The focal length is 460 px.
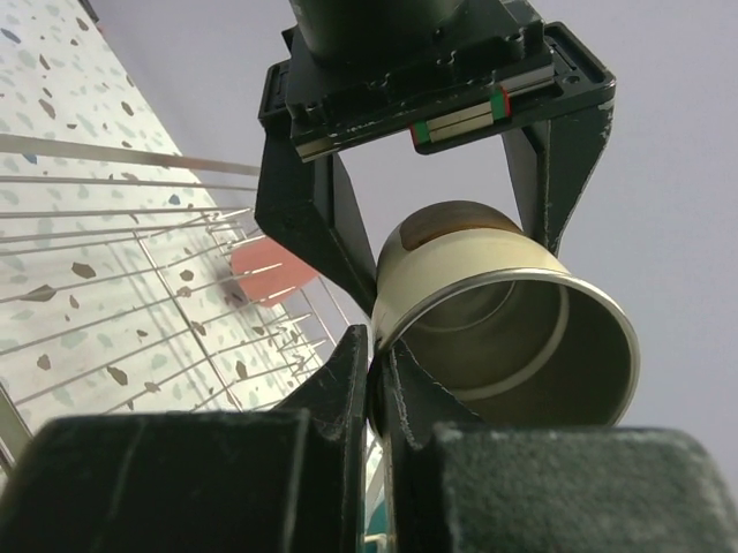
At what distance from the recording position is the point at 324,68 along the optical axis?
0.14 meters

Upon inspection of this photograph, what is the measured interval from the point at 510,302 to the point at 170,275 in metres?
0.37

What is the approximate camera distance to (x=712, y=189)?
1.566 ft

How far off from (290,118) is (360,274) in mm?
60

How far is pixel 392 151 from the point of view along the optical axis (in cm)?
54.4

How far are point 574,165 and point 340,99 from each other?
0.08 meters

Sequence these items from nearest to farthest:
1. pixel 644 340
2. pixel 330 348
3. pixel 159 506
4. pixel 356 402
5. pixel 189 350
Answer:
pixel 159 506, pixel 356 402, pixel 189 350, pixel 644 340, pixel 330 348

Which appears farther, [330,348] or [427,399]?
[330,348]

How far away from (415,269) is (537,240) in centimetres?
5.7

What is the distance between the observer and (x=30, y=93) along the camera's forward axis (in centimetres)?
40.6

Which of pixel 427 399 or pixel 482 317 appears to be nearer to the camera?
pixel 427 399

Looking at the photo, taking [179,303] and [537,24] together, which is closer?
[537,24]

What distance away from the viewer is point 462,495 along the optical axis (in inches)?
1.22

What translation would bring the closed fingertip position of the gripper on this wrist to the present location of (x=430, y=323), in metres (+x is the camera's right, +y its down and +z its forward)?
(0.023, -0.002, 0.036)

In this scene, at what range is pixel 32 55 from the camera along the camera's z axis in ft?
1.42

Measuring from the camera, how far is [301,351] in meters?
0.59

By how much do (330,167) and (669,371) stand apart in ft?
1.82

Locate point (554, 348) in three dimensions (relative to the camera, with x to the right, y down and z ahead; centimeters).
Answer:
(6.4, 2.4, 16.6)

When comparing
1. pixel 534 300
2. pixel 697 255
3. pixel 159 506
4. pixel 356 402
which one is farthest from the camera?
pixel 697 255

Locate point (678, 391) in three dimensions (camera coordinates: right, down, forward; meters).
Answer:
(0.368, 0.132, 0.550)

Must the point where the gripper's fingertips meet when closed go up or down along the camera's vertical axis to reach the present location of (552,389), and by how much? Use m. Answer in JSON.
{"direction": "down", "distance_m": 0.020}

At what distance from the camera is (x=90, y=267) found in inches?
14.53

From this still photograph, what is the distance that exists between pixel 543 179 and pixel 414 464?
130mm

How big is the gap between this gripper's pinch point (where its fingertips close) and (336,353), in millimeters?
33

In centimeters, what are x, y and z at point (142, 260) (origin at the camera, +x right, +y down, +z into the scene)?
(-22.2, -2.1, 42.4)

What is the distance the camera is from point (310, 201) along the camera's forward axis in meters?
0.15

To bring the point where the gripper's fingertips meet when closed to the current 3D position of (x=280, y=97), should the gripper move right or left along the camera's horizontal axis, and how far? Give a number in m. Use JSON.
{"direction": "left", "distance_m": 0.033}
